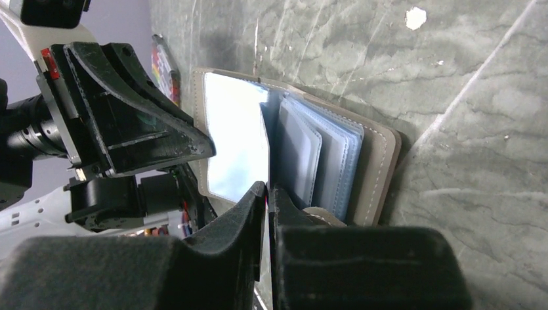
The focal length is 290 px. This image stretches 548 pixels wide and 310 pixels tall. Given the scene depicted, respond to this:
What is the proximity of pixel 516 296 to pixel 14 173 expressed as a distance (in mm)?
362

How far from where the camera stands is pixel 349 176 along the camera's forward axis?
11.3cm

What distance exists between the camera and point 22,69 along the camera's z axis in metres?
0.54

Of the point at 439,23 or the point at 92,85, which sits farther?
the point at 92,85

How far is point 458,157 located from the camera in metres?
0.09

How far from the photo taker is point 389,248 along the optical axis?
0.03 meters

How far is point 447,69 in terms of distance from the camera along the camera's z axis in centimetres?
8.4

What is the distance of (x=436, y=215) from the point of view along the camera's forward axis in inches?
3.71

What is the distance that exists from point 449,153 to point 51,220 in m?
0.45

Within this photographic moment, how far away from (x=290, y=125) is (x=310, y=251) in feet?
0.39

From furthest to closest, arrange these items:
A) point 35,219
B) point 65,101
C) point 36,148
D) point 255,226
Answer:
1. point 35,219
2. point 36,148
3. point 65,101
4. point 255,226

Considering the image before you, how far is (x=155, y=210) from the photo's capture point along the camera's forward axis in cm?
43.2

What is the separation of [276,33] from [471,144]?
12.2 cm

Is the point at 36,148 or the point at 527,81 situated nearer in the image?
the point at 527,81

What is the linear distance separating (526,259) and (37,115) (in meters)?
0.31

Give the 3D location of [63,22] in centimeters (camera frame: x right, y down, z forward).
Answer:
(-16.3, -10.3, 22.1)

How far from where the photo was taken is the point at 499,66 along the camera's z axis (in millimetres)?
72

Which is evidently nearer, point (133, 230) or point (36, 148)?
point (36, 148)

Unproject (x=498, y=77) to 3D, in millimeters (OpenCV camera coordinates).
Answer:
(59, -20, 73)

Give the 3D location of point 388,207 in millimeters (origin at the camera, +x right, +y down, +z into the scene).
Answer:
(45, 21, 112)

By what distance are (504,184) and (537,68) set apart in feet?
0.10

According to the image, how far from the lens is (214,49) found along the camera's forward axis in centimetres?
26.4

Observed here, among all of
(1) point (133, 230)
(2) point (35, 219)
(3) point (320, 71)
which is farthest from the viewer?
(1) point (133, 230)
